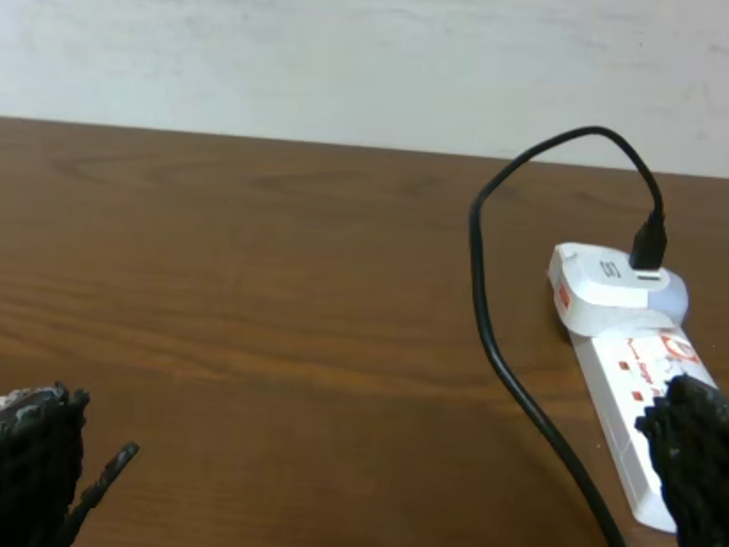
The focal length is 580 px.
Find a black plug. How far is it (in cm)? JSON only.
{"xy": [650, 243], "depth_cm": 33.1}
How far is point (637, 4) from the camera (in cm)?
52.6
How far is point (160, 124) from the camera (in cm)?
61.6
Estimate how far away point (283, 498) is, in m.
0.264
